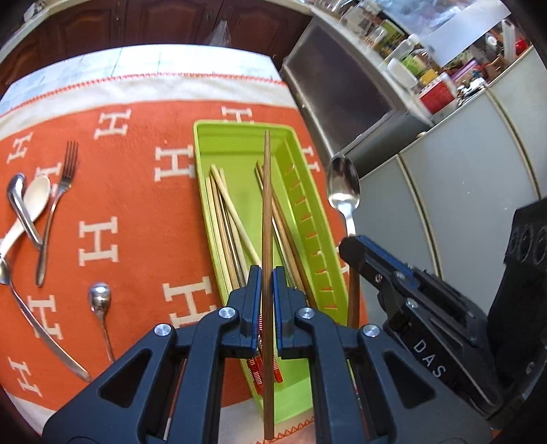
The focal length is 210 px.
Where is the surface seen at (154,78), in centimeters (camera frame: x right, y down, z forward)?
(-17.4, -20.9, 23.8)

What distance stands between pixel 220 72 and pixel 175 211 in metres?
0.268

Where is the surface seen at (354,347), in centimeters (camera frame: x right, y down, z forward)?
(3.2, 5.0, 6.2)

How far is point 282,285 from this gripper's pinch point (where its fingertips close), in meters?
0.033

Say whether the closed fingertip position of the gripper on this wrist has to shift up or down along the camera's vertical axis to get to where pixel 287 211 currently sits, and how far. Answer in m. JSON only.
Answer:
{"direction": "up", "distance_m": 0.039}

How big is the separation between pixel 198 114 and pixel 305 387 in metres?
0.361

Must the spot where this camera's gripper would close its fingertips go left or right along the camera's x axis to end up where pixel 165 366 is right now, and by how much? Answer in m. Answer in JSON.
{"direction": "left", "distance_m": 0.033}

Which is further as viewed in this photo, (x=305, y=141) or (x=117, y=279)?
(x=305, y=141)

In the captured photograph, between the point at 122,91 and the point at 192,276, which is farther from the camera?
the point at 122,91

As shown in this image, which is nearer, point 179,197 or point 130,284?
point 130,284

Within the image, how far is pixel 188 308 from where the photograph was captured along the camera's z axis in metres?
0.169

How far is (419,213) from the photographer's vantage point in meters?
0.433

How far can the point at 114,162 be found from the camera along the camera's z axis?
7.14 inches

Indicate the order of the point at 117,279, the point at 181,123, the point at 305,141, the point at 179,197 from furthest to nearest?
the point at 305,141
the point at 181,123
the point at 179,197
the point at 117,279

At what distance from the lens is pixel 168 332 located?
0.063m

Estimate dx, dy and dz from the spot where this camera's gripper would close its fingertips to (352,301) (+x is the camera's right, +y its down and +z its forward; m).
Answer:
(0.062, 0.029, 0.005)

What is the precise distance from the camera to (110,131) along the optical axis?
18.8cm

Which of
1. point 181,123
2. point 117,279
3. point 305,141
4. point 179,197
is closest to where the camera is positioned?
point 117,279

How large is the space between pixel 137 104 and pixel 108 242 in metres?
0.185

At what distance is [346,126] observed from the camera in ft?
1.958

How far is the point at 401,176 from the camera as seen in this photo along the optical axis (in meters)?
0.472

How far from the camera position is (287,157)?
247 mm

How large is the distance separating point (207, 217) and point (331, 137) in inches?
24.46

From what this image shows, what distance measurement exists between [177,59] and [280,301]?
404mm

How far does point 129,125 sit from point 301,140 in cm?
24.6

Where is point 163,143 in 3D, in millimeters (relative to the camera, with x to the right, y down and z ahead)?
(-121, -83, 213)

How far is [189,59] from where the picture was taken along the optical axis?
0.286 meters
